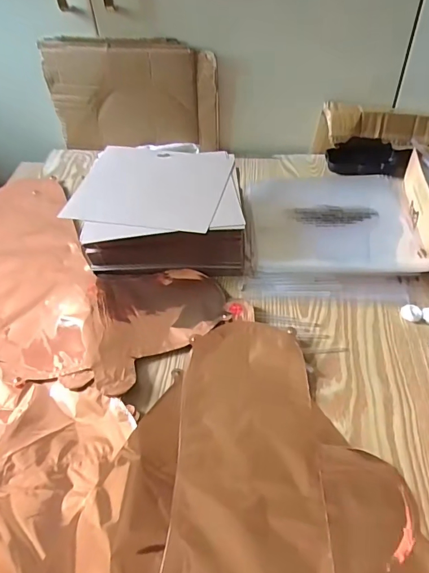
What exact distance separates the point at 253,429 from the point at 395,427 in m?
0.133

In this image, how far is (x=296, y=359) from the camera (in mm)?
435

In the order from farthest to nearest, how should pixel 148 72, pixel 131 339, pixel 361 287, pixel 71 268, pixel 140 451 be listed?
1. pixel 148 72
2. pixel 71 268
3. pixel 361 287
4. pixel 131 339
5. pixel 140 451

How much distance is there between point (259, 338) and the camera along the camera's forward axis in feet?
1.498

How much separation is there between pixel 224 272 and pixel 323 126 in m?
0.366

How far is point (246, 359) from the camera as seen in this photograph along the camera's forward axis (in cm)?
44.4

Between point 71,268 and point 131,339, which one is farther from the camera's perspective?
point 71,268

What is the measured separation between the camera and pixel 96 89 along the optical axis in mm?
690

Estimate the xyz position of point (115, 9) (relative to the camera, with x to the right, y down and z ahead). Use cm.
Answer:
(-14.4, -40.5, 60.6)

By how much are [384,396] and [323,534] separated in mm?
145

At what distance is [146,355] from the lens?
1.486 feet

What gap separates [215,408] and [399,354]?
0.678 feet

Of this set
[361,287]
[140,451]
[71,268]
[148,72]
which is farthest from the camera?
[148,72]

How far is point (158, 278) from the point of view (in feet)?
1.769

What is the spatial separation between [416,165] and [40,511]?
2.010ft

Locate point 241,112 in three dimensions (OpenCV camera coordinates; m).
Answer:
(0.047, -0.297, 0.708)

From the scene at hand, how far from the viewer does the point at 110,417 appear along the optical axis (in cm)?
40.0

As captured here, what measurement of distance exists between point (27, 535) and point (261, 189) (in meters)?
0.527

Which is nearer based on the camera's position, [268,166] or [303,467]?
[303,467]

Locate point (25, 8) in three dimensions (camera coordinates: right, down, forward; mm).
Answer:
(-457, -671, 1003)

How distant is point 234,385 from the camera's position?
42.6 centimetres

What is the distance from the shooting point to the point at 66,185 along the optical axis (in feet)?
2.320

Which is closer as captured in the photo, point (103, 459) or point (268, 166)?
point (103, 459)
